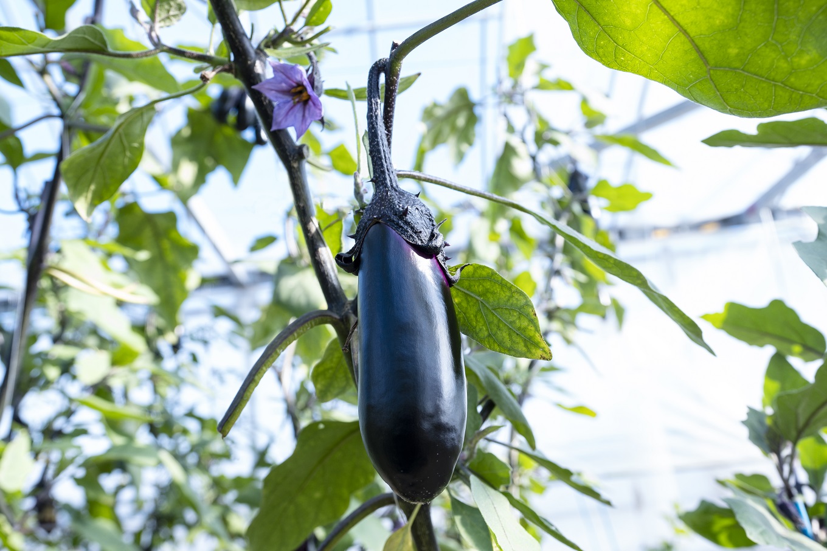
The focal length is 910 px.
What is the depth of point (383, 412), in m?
0.382
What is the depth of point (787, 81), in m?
0.395
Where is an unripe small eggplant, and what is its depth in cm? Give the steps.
Location: (405, 331)
Edge pixels: (376, 63), (422, 500)
Size in the image = √((422 - 376)² + (500 - 63)²) = 439 px
Actual size ≈ 19.0 cm
Depth = focal length · actual size / size in the image = 910 · 19.0 / 439 = 39.4 cm
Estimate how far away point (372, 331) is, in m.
0.396
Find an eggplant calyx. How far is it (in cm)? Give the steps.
Location: (392, 195)
Edge pixels: (370, 68), (448, 283)
Size in the image = √((448 - 370)² + (283 - 68)²) = 229 px
Actual size ≈ 10.8 cm
Depth = focal length · actual size / size in the image = 910 · 10.8 / 229 = 42.9 cm
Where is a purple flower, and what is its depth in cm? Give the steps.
Location: (291, 98)
Edge pixels: (272, 61), (306, 131)
Size in the image = √((306 - 272)² + (131 - 61)²) = 78 px
Actual size ≈ 4.4 cm
Depth = focal length · actual size / size in the image = 910 · 4.4 / 78 = 51.3 cm
